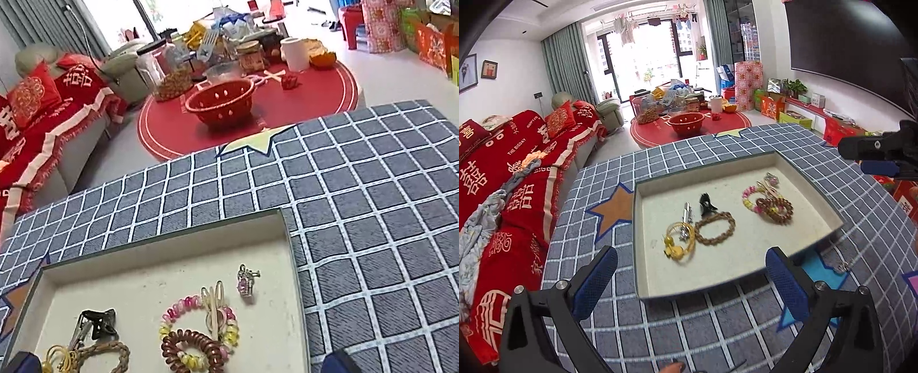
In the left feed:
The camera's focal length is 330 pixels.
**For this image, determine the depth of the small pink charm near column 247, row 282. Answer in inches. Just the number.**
10.5

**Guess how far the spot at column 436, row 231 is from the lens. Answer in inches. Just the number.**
10.3

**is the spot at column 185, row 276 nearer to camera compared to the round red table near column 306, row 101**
Yes

